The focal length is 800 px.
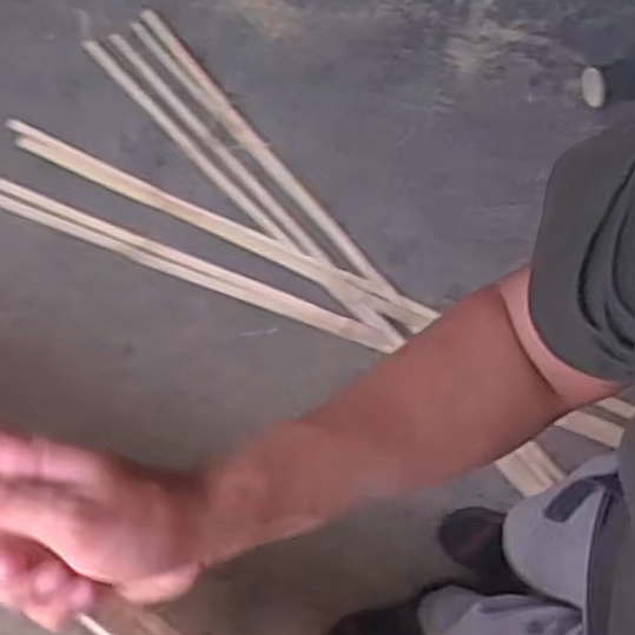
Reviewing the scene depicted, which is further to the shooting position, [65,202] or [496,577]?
[65,202]

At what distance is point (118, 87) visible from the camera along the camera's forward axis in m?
1.726

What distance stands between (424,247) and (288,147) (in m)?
0.352

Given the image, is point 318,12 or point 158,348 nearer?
point 158,348

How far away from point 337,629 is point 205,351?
56.9 centimetres

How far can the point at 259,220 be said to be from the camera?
5.368 ft

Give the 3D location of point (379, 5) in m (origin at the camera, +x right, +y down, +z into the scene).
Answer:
(0.135, -0.677, 1.745)

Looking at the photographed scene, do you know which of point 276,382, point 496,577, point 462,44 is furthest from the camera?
point 462,44

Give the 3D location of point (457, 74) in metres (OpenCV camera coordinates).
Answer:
(0.302, -0.522, 1.731)

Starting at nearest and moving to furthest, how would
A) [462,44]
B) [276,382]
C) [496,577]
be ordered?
[496,577] < [276,382] < [462,44]

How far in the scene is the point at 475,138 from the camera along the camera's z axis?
1.634m

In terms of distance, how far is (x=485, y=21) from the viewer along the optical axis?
1.758 m

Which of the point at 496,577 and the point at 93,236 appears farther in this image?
the point at 93,236

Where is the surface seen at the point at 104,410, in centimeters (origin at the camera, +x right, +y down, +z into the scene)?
(-40.7, 17.7, 153.5)

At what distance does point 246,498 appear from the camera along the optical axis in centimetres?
38.1

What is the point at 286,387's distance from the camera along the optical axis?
5.214 ft

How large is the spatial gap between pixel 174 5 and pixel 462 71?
0.645 metres

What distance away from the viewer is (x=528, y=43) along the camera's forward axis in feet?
5.735

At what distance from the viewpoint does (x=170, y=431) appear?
5.103ft

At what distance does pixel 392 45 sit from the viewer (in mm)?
1728

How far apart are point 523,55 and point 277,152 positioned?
58.1 centimetres

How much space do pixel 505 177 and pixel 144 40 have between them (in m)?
0.833

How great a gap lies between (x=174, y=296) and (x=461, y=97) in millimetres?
737
